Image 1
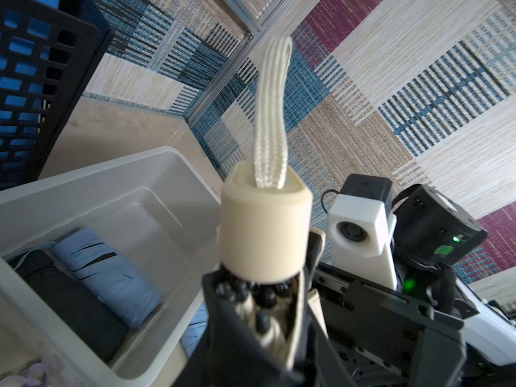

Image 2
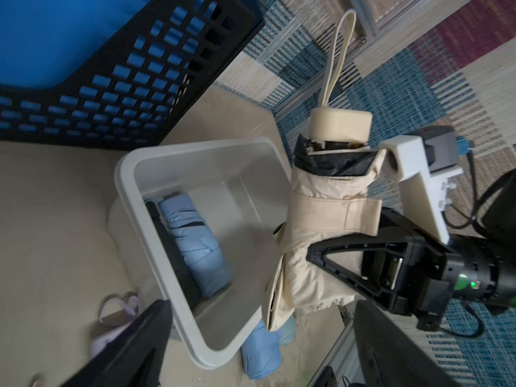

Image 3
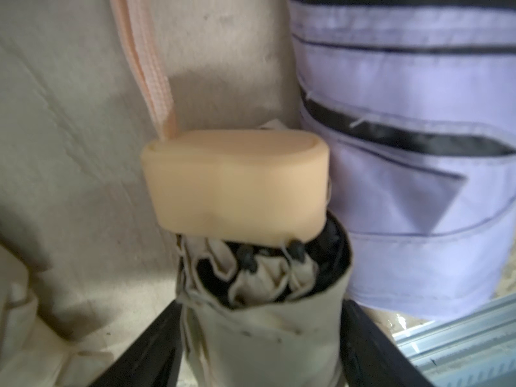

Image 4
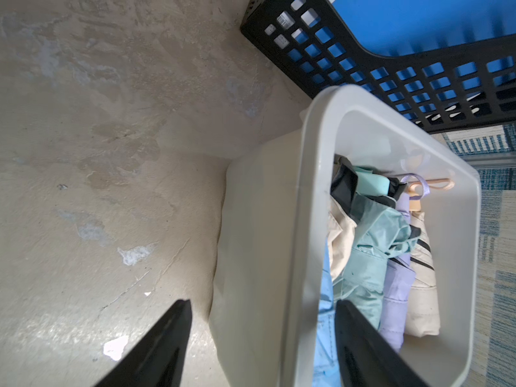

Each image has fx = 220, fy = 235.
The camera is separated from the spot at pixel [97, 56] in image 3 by 66 mm.
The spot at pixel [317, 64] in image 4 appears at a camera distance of 240 mm.
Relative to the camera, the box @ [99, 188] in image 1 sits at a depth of 327 mm.
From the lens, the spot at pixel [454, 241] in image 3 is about 61 mm away.
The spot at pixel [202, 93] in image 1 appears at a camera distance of 783 mm.
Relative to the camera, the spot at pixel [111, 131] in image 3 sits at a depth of 76 mm.
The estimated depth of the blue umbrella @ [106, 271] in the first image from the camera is 324 mm.
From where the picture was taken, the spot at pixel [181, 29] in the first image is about 555 mm away.
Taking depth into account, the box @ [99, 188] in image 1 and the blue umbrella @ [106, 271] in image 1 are 115 mm apart.
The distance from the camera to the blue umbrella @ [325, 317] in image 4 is 138 mm.
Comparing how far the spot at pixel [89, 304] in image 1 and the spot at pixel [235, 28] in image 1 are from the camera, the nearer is the spot at pixel [89, 304] in image 1.
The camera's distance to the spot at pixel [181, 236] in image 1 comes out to 476 mm.
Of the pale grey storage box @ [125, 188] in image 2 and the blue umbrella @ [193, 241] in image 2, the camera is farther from the blue umbrella.
